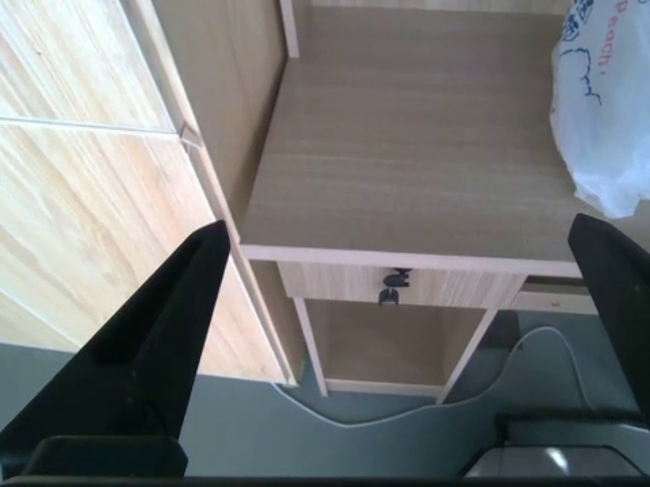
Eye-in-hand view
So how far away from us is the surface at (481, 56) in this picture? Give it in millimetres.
642 mm.

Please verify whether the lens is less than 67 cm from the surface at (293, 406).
No.

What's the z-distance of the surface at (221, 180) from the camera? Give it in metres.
0.491 m.

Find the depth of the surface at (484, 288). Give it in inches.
20.7 in.

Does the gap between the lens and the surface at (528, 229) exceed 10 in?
Yes.

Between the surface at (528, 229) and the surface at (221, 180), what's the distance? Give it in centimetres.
33.0 cm.

